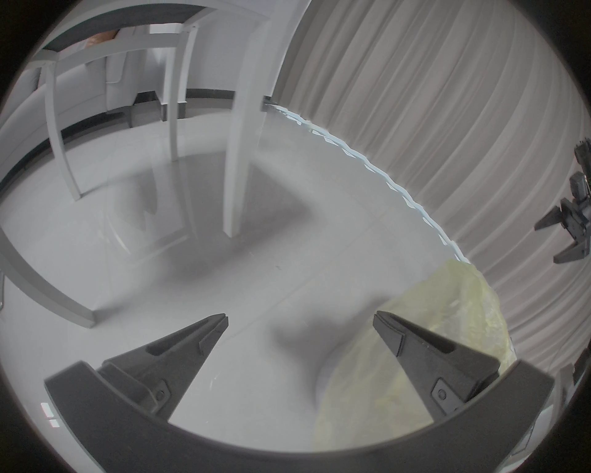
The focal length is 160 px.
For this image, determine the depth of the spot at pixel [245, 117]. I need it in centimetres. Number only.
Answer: 16.0
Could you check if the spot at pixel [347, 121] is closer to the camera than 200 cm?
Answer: yes
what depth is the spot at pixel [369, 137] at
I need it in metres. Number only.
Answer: 1.073
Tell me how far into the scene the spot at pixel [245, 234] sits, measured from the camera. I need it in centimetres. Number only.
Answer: 34.9
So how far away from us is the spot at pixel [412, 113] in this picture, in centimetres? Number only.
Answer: 76.5
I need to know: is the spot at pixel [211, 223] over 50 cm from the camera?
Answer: no
